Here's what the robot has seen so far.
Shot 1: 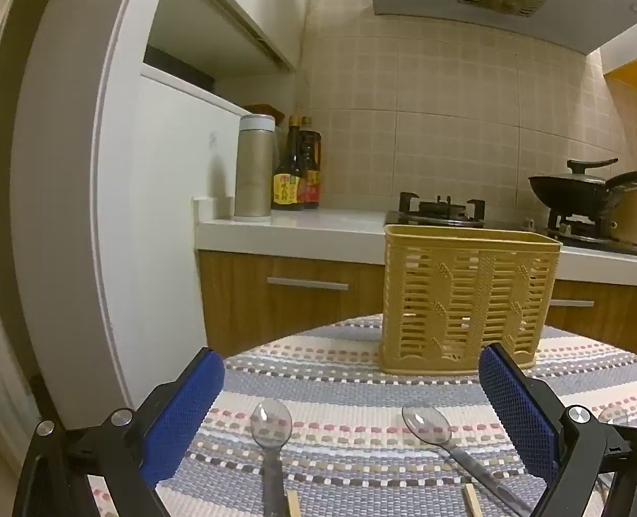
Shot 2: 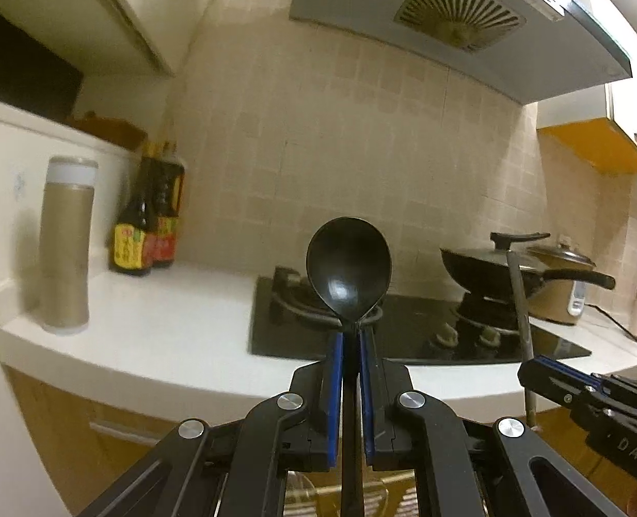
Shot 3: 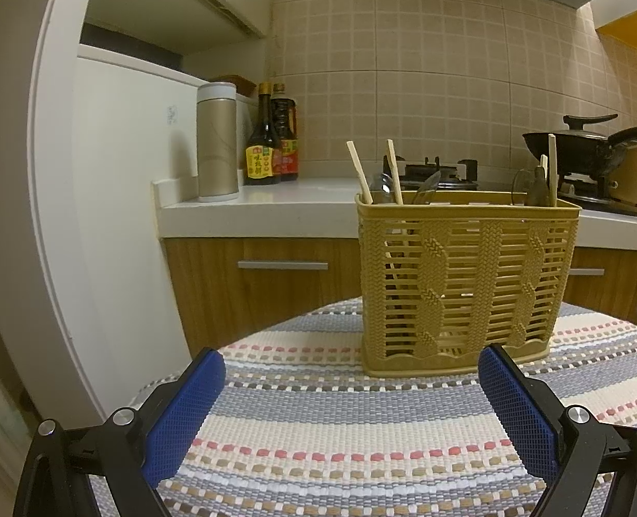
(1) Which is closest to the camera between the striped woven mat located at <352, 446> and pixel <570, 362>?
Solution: The striped woven mat located at <352, 446>
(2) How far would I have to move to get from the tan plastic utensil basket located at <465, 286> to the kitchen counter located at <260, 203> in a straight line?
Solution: 31.9 cm
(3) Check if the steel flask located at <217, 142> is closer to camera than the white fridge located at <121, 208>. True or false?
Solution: False
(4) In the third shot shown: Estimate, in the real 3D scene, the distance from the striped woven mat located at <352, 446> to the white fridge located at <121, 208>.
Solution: 43.0 cm
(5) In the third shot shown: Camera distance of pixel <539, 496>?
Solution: 11.3 cm
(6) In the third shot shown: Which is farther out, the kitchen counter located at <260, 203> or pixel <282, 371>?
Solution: The kitchen counter located at <260, 203>
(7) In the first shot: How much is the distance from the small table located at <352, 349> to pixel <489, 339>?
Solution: 15.5 cm
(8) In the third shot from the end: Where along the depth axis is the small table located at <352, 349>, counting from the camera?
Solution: 35.8 cm
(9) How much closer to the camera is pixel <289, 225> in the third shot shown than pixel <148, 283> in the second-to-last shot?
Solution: 10.5 cm
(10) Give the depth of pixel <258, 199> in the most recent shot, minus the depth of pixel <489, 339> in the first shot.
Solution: 22.3 cm
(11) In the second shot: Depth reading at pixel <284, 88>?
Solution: 79.2 cm
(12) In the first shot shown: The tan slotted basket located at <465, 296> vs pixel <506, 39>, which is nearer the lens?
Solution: The tan slotted basket located at <465, 296>
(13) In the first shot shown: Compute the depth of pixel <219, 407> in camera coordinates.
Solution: 25.5 cm
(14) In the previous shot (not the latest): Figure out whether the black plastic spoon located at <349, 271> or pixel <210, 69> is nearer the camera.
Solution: The black plastic spoon located at <349, 271>
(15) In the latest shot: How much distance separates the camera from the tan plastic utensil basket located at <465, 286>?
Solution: 21.5 cm
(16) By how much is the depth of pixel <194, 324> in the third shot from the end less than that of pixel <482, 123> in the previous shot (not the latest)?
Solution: 31.7 cm
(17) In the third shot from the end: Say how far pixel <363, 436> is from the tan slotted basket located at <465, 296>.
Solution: 15.7 cm
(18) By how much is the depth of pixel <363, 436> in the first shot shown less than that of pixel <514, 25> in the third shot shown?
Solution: 48.2 cm
